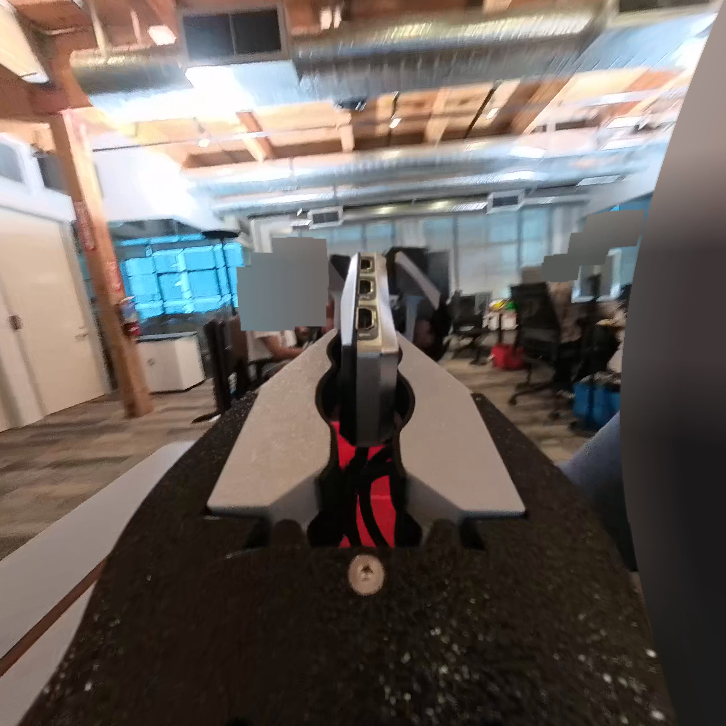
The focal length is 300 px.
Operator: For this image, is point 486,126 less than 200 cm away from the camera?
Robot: no
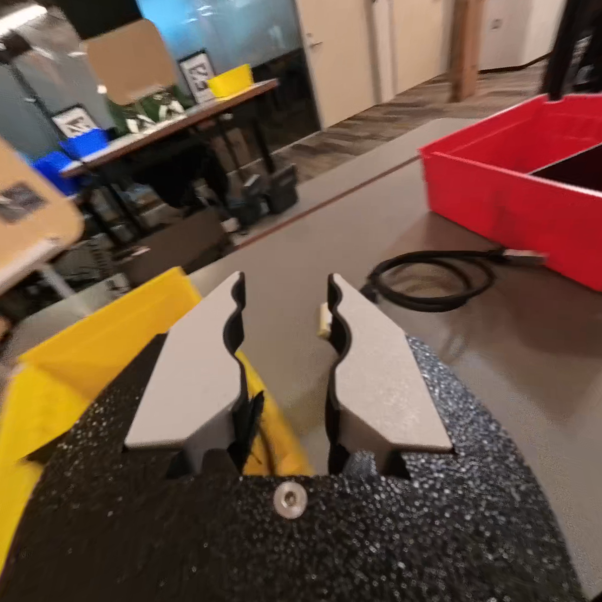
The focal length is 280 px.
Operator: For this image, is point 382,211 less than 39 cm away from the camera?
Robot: no
